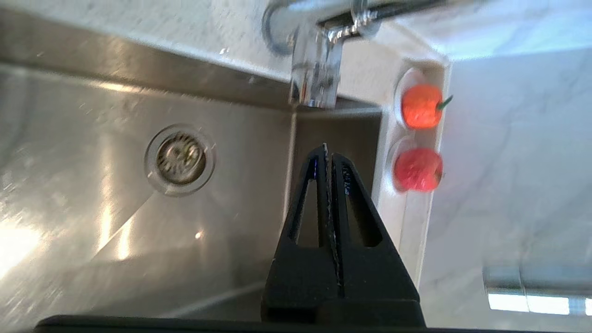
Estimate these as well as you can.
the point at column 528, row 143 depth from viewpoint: 466 millimetres
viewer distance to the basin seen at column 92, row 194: 403 millimetres
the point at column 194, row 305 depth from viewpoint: 533 millimetres
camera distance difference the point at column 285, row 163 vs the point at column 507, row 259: 162 millimetres
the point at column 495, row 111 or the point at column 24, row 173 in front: the point at column 24, row 173
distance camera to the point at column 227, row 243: 568 millimetres
